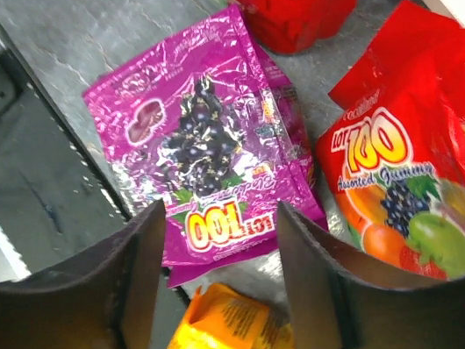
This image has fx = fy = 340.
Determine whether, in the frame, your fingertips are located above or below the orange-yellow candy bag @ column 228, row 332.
Above.
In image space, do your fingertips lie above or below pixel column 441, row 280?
Above.
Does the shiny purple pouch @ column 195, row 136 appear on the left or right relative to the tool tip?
Left.
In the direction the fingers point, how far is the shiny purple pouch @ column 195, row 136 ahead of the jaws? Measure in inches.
About 3.4in.
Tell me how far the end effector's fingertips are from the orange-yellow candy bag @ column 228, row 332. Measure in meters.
About 0.119m.
